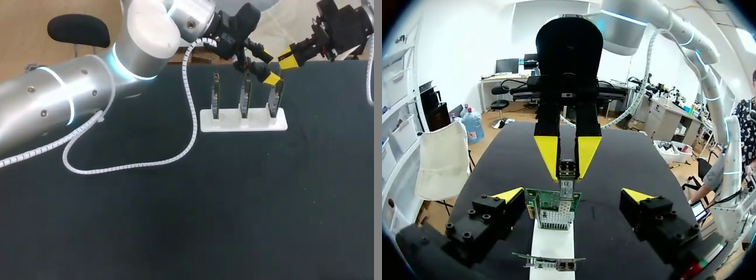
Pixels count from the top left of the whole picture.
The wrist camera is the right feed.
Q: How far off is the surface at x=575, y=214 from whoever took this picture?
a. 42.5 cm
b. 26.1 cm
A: b
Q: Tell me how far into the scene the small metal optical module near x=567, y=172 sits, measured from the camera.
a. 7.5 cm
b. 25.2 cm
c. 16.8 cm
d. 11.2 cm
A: d
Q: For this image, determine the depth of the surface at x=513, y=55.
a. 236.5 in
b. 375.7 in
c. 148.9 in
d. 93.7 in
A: d
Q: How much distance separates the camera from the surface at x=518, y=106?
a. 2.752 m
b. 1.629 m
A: a
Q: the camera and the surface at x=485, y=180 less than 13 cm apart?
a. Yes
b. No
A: b
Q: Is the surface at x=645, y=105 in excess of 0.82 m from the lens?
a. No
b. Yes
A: b
